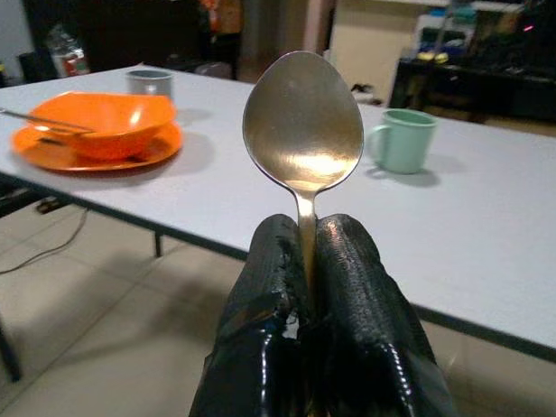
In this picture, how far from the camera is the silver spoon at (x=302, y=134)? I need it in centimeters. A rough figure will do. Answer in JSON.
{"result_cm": 12}
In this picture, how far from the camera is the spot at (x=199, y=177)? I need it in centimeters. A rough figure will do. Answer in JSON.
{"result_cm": 46}
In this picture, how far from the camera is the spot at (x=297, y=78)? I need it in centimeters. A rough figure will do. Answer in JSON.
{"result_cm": 13}
